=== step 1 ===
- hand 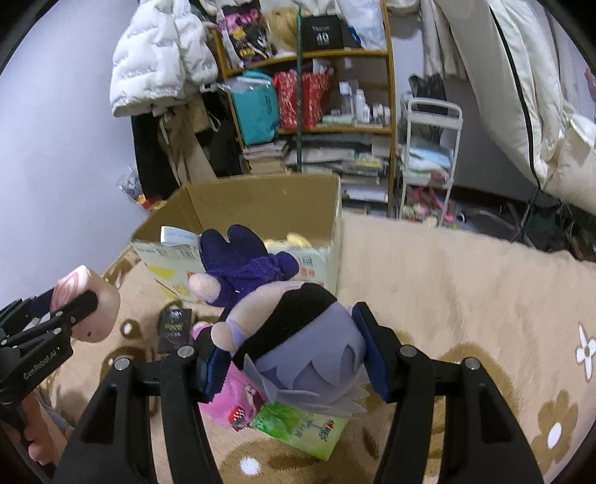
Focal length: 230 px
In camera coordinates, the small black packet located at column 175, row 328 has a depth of 242 mm.
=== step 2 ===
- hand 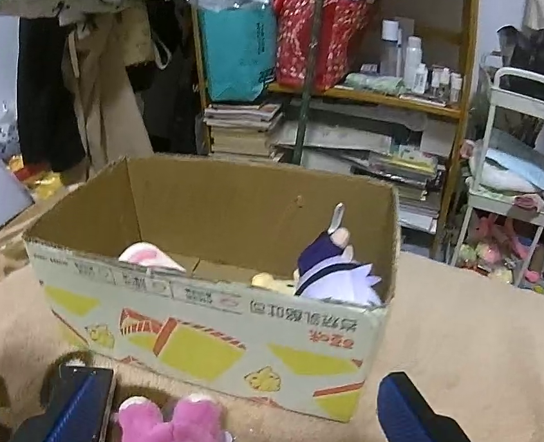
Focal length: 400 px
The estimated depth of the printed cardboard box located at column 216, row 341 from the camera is 230 mm.
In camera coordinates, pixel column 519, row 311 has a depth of 335 mm.
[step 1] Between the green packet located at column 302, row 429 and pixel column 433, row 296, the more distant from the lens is pixel column 433, row 296.
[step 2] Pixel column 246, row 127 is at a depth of 1038 mm.
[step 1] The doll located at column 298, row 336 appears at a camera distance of 84 mm.
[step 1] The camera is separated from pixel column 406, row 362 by 65 mm.
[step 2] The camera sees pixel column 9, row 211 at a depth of 1145 mm.
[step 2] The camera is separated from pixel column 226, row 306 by 210 mm.
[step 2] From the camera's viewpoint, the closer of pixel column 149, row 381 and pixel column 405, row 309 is pixel column 149, row 381.
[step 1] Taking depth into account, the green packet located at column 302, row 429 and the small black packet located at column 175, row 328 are 190 mm apart.
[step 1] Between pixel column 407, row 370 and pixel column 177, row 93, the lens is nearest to pixel column 407, row 370.
